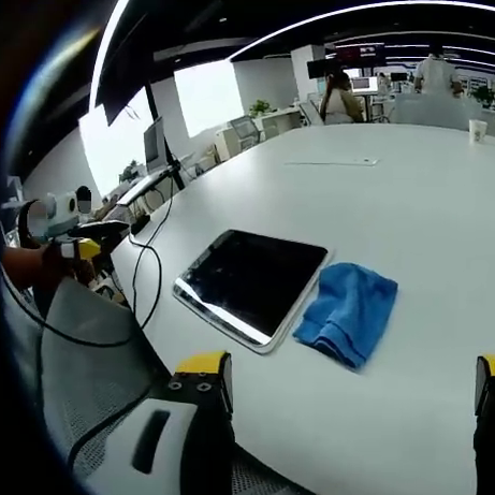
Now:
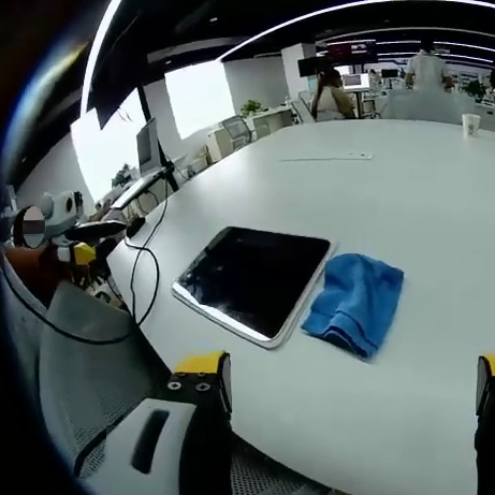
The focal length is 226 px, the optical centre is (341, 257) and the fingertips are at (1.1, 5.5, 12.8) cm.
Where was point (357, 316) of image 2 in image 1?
[346, 327]
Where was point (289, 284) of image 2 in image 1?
[287, 287]
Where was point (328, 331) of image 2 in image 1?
[317, 340]
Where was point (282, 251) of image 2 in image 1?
[283, 255]
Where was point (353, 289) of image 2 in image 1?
[346, 297]
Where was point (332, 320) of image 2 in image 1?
[322, 330]
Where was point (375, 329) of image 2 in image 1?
[365, 339]
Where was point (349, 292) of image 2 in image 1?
[342, 300]
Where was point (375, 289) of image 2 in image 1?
[367, 299]
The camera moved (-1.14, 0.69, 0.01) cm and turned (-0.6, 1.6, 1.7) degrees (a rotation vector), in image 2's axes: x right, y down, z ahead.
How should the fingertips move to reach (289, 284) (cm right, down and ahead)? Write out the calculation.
In image 1: (287, 287)
Lens distortion: small
With the camera's turn undone = (287, 287) rotated by (0.6, -1.6, -1.7) degrees = (281, 286)
Parallax in x = 281 - 289 = -8 px, too small to triangulate
Estimated depth ≈ 25.3 cm
Right of the camera ≈ -6.0 cm
Down from the camera ≈ 3.0 cm
Offset = (right, down, depth) - fingertips = (-6.0, 3.0, 25.3) - (1.1, 5.5, 12.8) = (-7.1, -2.5, 12.5) cm
Between the fingers? no
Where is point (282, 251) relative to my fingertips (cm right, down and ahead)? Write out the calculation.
In image 1: (283, 255)
Lens distortion: small
With the camera's turn undone = (283, 255) rotated by (0.6, -1.6, -1.7) degrees = (276, 254)
Parallax in x = 276 - 282 = -6 px, too small to triangulate
Estimated depth ≈ 29.9 cm
Right of the camera = (x - centre x) * depth / focal length = (282 - 341) * 29.9 / 226 = -7.8 cm
Down from the camera = (y - centre y) * depth / focal length = (251 - 257) * 29.9 / 226 = -0.8 cm
Offset = (right, down, depth) - fingertips = (-7.8, -0.8, 29.9) - (1.1, 5.5, 12.8) = (-8.9, -6.3, 17.1) cm
Between the fingers? no
